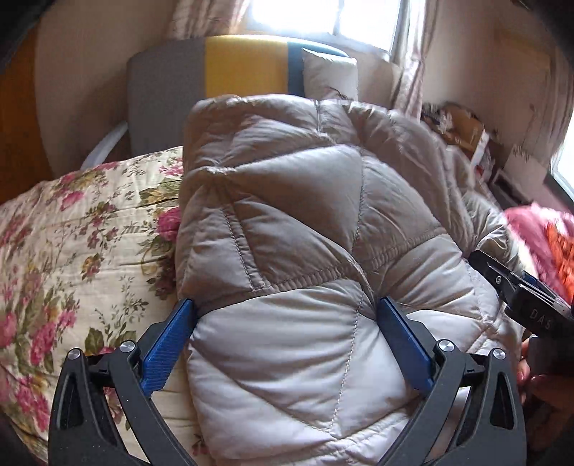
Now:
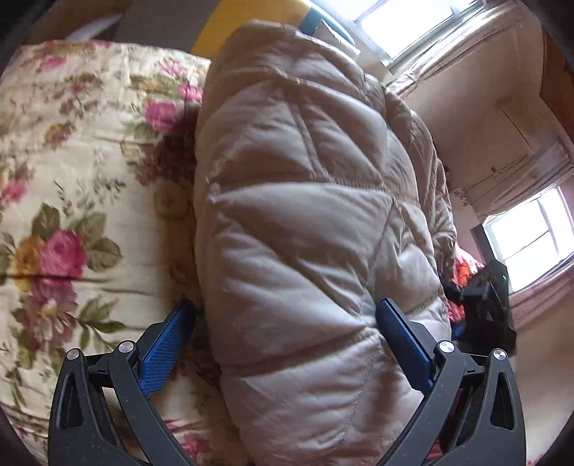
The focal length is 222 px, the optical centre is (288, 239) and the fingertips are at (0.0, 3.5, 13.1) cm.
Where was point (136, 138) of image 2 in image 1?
[153, 254]
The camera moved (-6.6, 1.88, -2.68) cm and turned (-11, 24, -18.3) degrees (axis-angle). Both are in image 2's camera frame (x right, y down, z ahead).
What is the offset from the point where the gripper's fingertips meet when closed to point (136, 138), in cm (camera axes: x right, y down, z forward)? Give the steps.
Match in image 1: (153, 254)
Lens distortion: significant, but it mostly cancels in the depth
With the camera's turn undone = (153, 254) rotated by (11, -24, 18.3) degrees = (-28, 120)
Shift in x = -28 − 136 = -164 px
Pixels from centre = -28 − 288 = -316 px
Depth = (focal length × move right − pixels from centre × move ahead) ÷ shift = (222 × (-6.6) − (-316) × (-2.68)) ÷ (-164) = (-1465.2 − 846.88) ÷ (-164) = -2312.08 ÷ (-164) = 14.1 cm
Right of the camera ≈ -12.9 cm
Down from the camera ≈ -8.6 cm
Offset = (right, down, depth) − fingertips = (-12.9, -8.6, 14.1) − (0.0, 3.5, 13.1) = (-12.9, -12.1, 1.0) cm
If I closed now, would that point be between the fingertips? no
